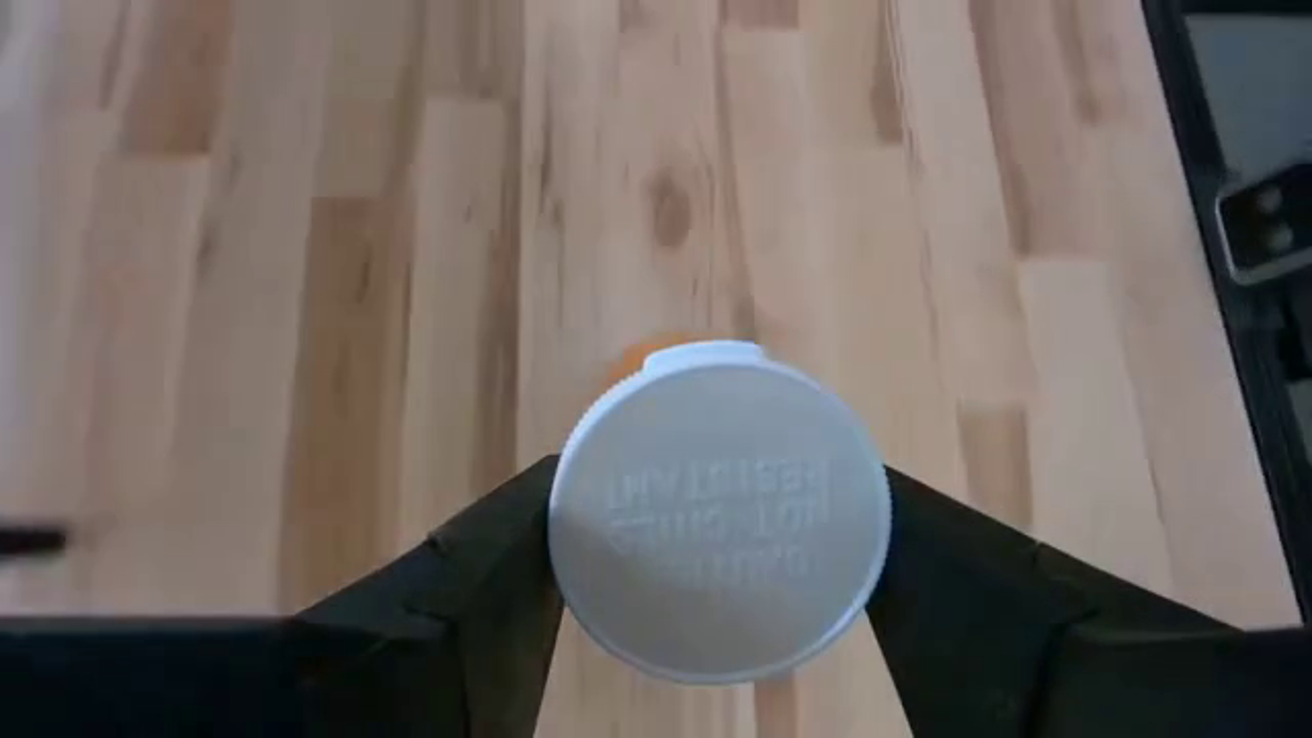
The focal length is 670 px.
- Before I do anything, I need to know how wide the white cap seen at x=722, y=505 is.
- about 4.4cm
